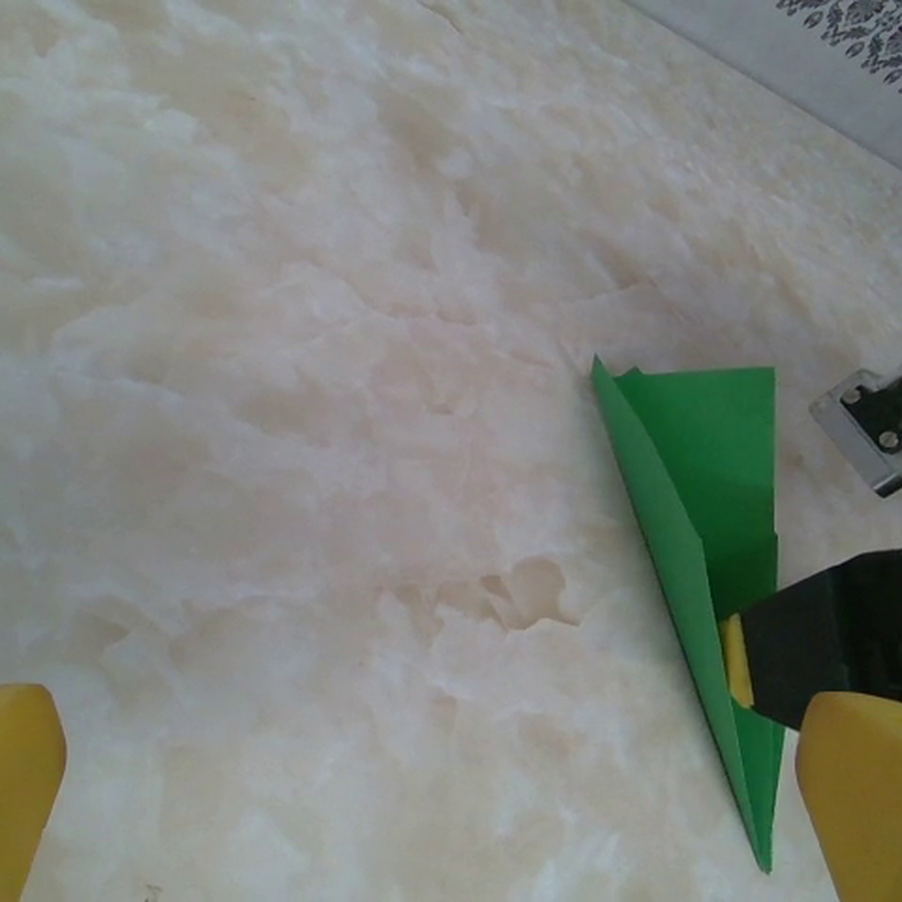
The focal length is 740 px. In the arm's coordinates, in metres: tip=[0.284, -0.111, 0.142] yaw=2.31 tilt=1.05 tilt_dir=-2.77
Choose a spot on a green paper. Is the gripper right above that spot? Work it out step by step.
Green paper: at (692, 433)
Spot straight below the gripper: (164, 783)
Offset right in the picture ≈ 0.187 m
Offset up in the picture ≈ 0.142 m
Picture right, in the arm's axes = (cos(yaw), sin(yaw)) = (cos(2.31), sin(2.31)) = (-0.674, 0.739)
Picture up, in the arm's axes = (-sin(yaw), cos(yaw)) = (-0.739, -0.674)
Move = offset right · picture right + offset up · picture up = 0.187 · (-0.674, 0.739) + 0.142 · (-0.739, -0.674) = (-0.231, 0.042) m
Target = tip + move = (0.284, -0.111) + (-0.231, 0.042) = (0.053, -0.069) m
Length of the move = √((-0.231)² + 0.042²) = 0.235 m
Lined up (within 0.02 m)? 0.235 ≥ 0.02, so no
